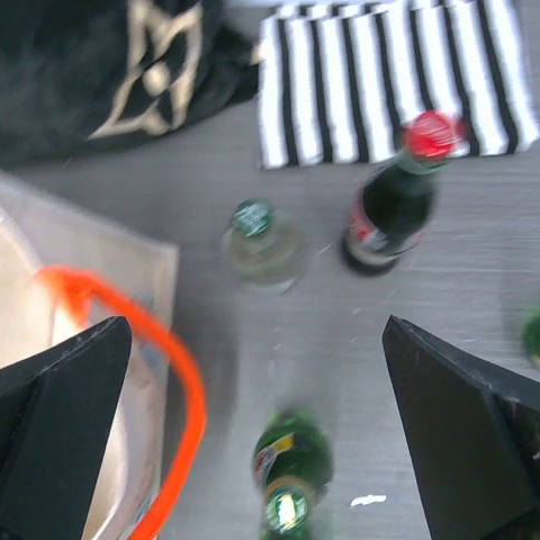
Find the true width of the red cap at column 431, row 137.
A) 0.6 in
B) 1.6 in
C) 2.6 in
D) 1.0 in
D) 1.0 in
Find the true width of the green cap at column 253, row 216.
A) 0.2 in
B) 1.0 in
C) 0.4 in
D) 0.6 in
B) 1.0 in
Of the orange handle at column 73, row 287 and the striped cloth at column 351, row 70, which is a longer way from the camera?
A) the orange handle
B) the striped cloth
B) the striped cloth
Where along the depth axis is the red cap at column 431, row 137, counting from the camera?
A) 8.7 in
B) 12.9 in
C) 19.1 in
A) 8.7 in
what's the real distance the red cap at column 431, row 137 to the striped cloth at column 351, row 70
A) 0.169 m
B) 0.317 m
B) 0.317 m
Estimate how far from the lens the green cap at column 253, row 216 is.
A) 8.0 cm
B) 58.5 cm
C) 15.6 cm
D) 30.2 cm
D) 30.2 cm
